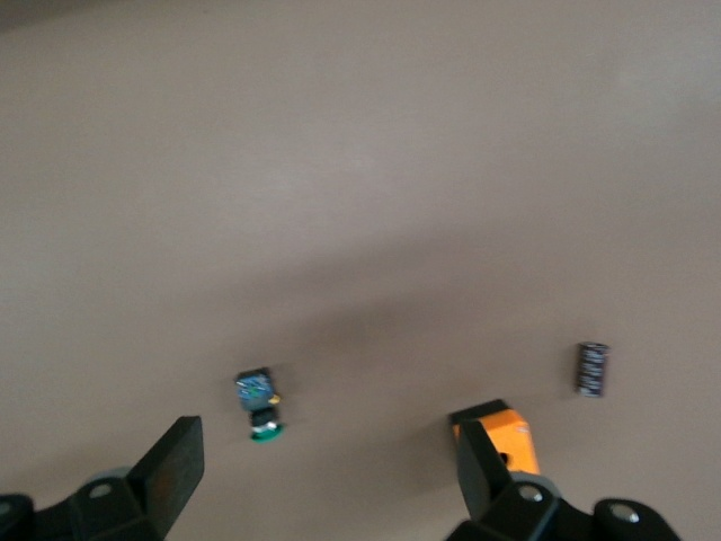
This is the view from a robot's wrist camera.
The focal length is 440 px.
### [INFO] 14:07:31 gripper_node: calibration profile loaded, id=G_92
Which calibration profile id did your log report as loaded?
The log reported calibration profile id G_92.

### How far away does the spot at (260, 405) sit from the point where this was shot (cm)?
49.1 cm

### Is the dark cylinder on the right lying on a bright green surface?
No, the surface is plain beige-grey.

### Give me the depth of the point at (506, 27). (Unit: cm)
48.1 cm

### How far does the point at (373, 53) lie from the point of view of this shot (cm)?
47.5 cm

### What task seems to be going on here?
You seem to be positioned over a few small objects, perhaps to pick one up, though nothing plainly shows which.

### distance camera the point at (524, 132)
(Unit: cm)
49.7 cm

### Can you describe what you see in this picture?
Your two black gripper fingers reach in from the bottom edge over a plain beige-grey surface holding a small blue, black and green object, an orange and black object partly hidden by a finger, and a small dark cylinder with pale markings.

